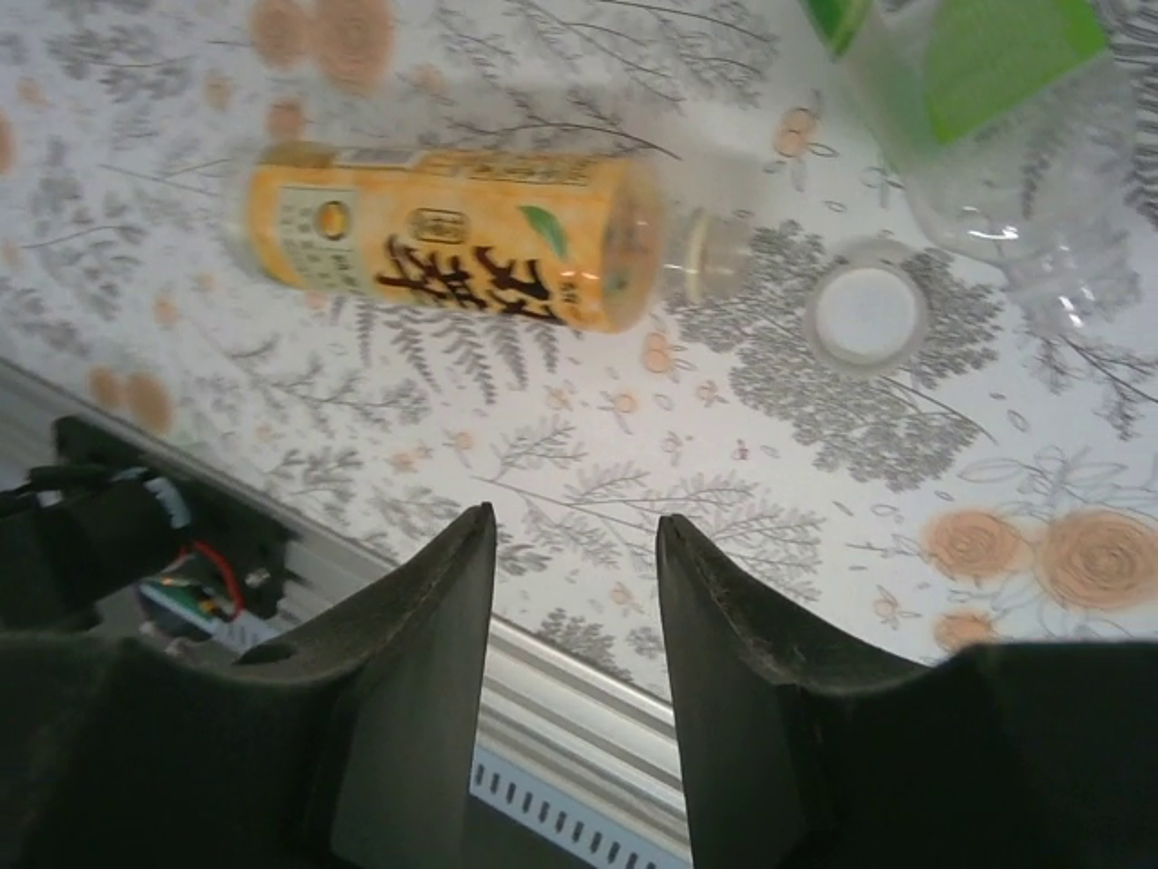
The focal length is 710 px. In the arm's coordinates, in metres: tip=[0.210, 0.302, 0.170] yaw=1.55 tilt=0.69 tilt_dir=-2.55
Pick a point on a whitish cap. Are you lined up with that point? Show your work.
Whitish cap: at (867, 314)
Spot straight below the gripper: (746, 368)
Gap right in the picture ≈ 0.042 m
Gap up in the picture ≈ 0.025 m
Picture right, in the arm's axes = (cos(yaw), sin(yaw)) = (cos(1.55), sin(1.55)) = (0.021, 1.000)
Picture up, in the arm's axes = (-sin(yaw), cos(yaw)) = (-1.000, 0.021)
Move = gap right · picture right + gap up · picture up = 0.042 · (0.021, 1.000) + 0.025 · (-1.000, 0.021) = (-0.024, 0.043) m
New position = tip + move = (0.210, 0.302) + (-0.024, 0.043) = (0.186, 0.345) m
Distance to move = √((-0.024)² + 0.043²) = 0.049 m
Lined up (within 0.02 m)? 0.049 ≥ 0.02, so no
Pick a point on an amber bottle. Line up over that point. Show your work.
Amber bottle: at (455, 238)
Spot straight below the gripper: (746, 368)
Gap right in the picture ≈ -0.091 m
Gap up in the picture ≈ 0.051 m
Picture right, in the arm's axes = (cos(yaw), sin(yaw)) = (cos(1.55), sin(1.55)) = (0.021, 1.000)
Picture up, in the arm's axes = (-sin(yaw), cos(yaw)) = (-1.000, 0.021)
Move = gap right · picture right + gap up · picture up = -0.091 · (0.021, 1.000) + 0.051 · (-1.000, 0.021) = (-0.053, -0.090) m
New position = tip + move = (0.210, 0.302) + (-0.053, -0.090) = (0.157, 0.212) m
Distance to move = √((-0.053)² + (-0.090)²) = 0.104 m
Lined up already (within 0.02 m)? 0.104 ≥ 0.02, so no
